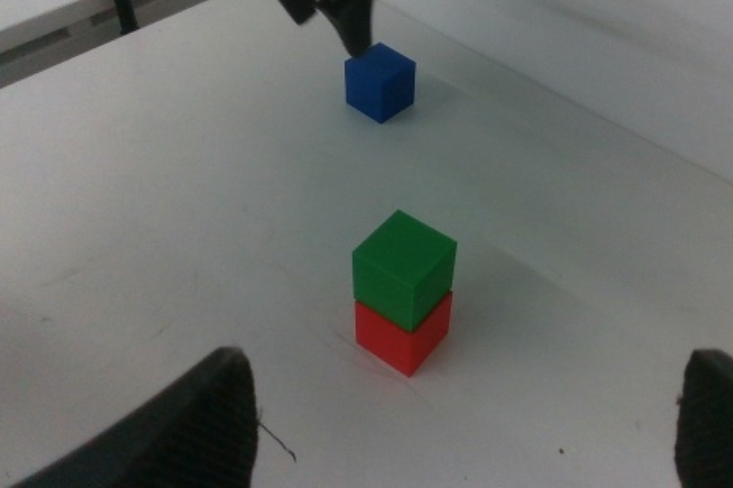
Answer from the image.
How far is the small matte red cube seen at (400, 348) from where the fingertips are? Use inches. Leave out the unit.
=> 15.0
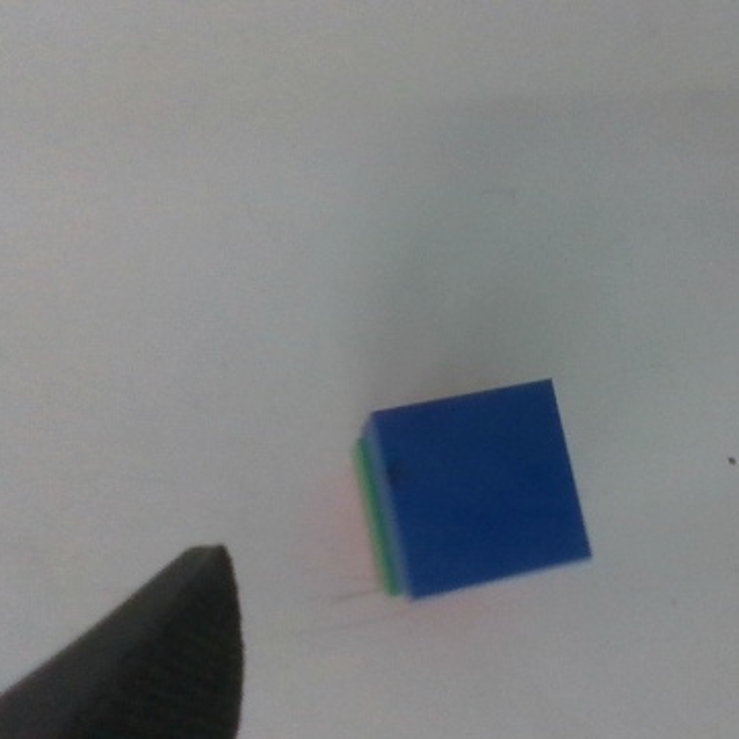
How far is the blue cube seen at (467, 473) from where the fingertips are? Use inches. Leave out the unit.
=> 5.1
